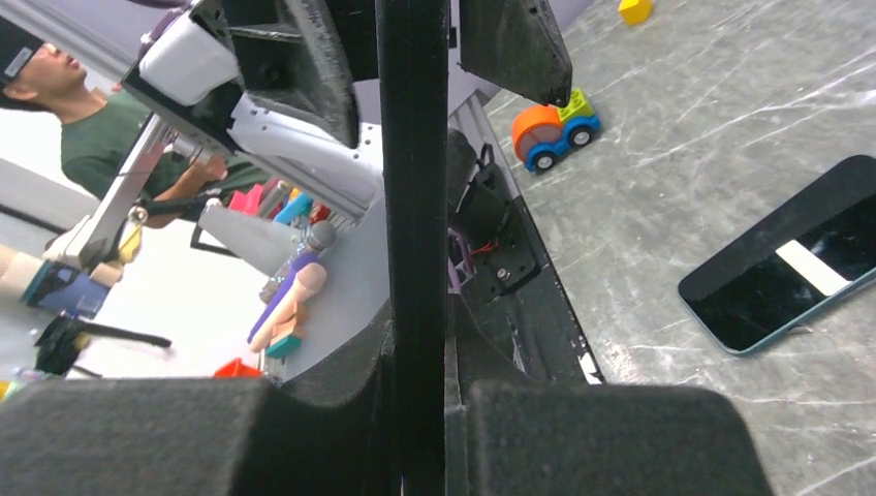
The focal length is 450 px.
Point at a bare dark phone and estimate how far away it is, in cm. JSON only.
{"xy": [798, 262], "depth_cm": 28.9}
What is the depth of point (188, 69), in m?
0.390
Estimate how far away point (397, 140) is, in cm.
7.8
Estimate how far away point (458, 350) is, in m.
0.094
